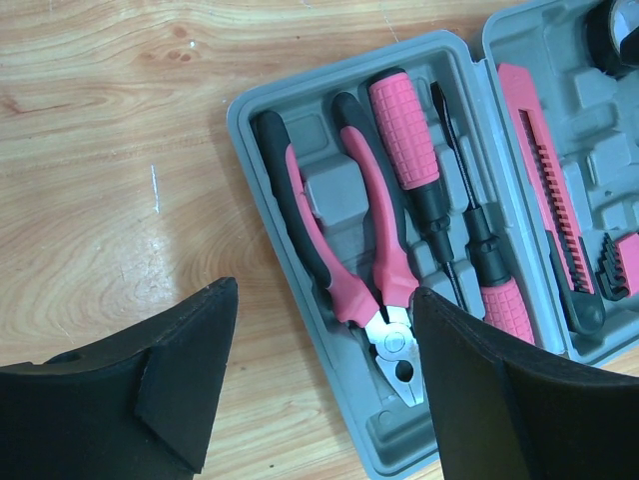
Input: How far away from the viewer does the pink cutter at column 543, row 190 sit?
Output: about 8 inches
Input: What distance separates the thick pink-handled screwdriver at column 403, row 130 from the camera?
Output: about 7 inches
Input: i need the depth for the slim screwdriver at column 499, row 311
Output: about 8 inches
